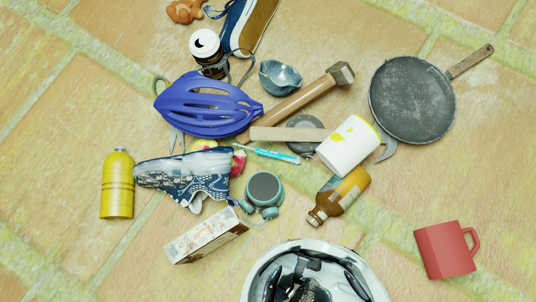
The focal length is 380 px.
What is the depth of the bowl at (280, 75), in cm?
89.6
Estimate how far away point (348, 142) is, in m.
0.731
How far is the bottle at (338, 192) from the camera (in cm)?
80.6
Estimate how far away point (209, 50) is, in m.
0.869
